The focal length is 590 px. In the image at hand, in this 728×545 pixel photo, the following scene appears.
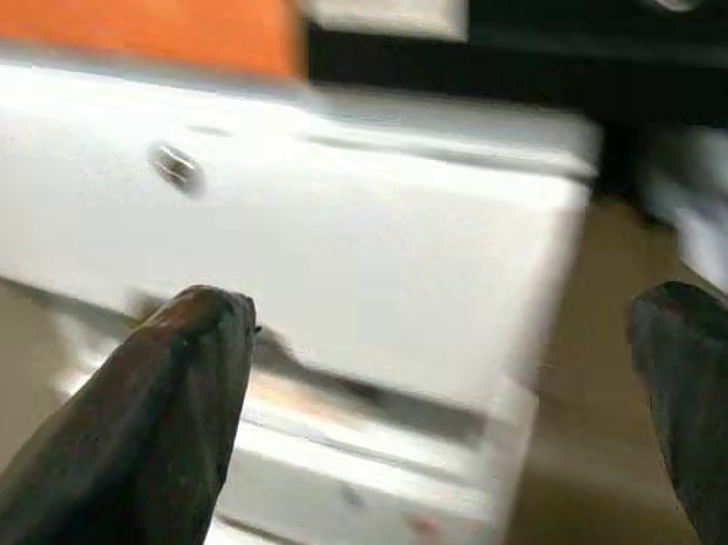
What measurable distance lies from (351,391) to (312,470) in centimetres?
7.2

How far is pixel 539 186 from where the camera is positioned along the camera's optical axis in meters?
0.271

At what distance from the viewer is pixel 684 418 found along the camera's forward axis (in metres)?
0.079

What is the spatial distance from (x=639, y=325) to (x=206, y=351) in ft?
0.219

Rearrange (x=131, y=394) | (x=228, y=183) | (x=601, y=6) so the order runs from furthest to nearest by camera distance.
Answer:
(x=228, y=183)
(x=601, y=6)
(x=131, y=394)

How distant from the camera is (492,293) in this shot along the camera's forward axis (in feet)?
1.003

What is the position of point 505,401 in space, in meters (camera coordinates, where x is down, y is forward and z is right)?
(0.075, 0.337, 0.083)

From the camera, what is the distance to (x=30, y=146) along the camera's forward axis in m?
0.371

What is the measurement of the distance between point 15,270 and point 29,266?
0.062ft

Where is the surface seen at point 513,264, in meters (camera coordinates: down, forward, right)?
(-0.004, 0.293, 0.076)

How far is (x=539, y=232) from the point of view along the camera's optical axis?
0.915 ft

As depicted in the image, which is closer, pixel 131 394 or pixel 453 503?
pixel 131 394

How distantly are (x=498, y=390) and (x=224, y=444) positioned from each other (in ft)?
0.892

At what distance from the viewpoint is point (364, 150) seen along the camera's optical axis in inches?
11.66

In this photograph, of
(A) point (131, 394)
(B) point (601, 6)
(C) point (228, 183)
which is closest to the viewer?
(A) point (131, 394)

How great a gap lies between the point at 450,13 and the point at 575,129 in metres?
0.079

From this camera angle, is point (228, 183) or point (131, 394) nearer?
point (131, 394)

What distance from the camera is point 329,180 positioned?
304 millimetres

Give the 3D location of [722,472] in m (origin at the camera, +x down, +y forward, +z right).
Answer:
(0.025, 0.071, 0.046)

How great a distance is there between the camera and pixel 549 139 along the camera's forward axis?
0.892 feet

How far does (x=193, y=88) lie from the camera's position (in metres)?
0.331

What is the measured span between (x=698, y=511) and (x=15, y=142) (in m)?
0.411

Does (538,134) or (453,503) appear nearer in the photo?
(538,134)
